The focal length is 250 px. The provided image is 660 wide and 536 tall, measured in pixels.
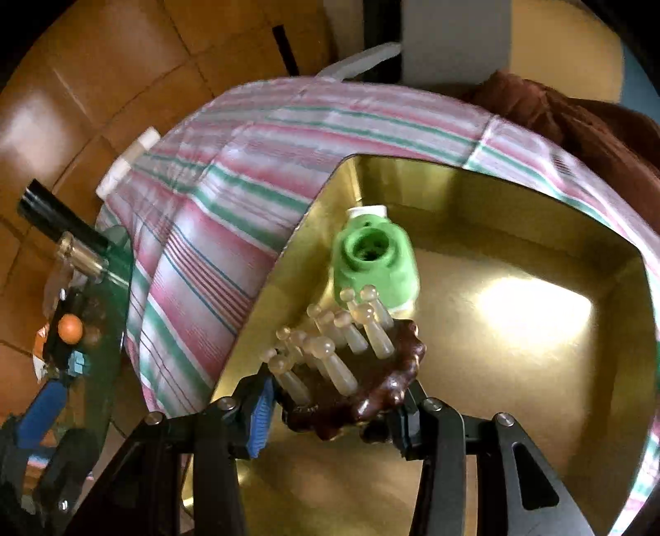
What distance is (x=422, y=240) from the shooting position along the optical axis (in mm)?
187

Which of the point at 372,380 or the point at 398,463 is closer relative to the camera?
the point at 372,380

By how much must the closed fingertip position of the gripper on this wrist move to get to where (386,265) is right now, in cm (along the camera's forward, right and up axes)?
(0.5, 3.0, 4.9)

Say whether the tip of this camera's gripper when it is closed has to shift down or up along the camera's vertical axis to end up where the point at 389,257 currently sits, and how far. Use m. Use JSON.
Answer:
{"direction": "up", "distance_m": 0.053}

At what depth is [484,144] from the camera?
0.217 metres

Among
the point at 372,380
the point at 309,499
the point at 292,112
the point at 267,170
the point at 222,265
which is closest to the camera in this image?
the point at 372,380

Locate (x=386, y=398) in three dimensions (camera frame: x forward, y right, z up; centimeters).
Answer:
(7.7, 1.9, -3.6)

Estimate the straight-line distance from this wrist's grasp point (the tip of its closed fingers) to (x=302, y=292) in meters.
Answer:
0.055

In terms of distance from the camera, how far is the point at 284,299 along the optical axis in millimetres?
154

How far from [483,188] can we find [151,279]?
0.339 meters

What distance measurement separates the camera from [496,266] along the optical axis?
163 millimetres

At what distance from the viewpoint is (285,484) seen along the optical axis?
0.441ft

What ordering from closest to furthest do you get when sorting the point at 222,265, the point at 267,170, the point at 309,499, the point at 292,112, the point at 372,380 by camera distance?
the point at 372,380 → the point at 309,499 → the point at 222,265 → the point at 267,170 → the point at 292,112

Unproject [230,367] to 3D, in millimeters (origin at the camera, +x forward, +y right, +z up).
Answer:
(125, -53, -43)

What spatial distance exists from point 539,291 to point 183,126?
0.779 metres

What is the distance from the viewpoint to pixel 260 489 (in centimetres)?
13.5

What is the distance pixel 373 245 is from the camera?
0.146 metres

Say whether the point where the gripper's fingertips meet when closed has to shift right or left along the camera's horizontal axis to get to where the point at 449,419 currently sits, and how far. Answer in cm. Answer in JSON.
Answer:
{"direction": "right", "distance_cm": 3.7}

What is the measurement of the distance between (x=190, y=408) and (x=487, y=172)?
35.0 centimetres

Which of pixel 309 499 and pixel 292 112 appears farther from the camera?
pixel 292 112

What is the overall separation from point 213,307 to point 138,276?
5.75 inches

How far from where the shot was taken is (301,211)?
23.1 cm

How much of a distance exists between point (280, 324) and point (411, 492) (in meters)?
0.141

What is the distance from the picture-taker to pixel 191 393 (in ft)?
0.571

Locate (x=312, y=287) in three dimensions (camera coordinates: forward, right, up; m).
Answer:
(0.178, -0.011, 0.001)

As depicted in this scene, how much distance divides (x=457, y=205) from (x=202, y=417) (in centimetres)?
20.5

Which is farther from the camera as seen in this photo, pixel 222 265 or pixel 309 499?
pixel 222 265
